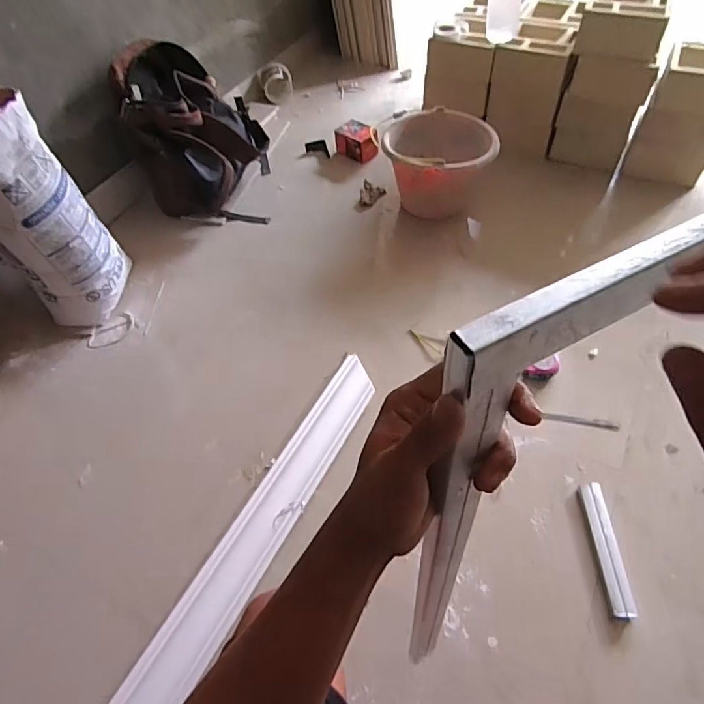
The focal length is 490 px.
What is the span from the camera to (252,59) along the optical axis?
1915mm

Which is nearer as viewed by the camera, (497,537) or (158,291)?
(497,537)

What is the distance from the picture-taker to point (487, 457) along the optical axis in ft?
0.899

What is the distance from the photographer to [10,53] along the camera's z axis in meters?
1.123

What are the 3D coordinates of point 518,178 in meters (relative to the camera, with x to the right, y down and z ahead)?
(0.574, -0.596, 1.674)

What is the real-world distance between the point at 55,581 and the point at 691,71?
1.904 m

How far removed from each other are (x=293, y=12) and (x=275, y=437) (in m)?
1.913

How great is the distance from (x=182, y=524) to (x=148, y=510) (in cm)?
7.8

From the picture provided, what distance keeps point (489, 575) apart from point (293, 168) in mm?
1426

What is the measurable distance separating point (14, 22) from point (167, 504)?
1.145 m

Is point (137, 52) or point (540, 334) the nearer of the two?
point (540, 334)

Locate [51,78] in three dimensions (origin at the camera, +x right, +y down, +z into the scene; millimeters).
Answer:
(-771, -702, 1248)

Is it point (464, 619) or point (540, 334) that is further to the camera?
point (464, 619)

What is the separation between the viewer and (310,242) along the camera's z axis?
54.62 inches

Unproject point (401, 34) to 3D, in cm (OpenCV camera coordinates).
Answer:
(21.2, -134.8, 206.2)

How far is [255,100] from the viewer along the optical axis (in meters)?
1.956

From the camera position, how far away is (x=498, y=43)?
1.457 metres

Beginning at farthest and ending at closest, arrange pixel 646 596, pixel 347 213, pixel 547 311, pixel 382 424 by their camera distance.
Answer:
pixel 347 213 > pixel 646 596 > pixel 382 424 > pixel 547 311

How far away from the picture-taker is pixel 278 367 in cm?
114.4

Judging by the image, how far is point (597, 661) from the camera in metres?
0.731

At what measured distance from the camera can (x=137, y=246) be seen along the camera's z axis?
1444mm

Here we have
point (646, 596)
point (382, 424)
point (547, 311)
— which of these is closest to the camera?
point (547, 311)

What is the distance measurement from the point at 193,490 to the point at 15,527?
0.335 metres
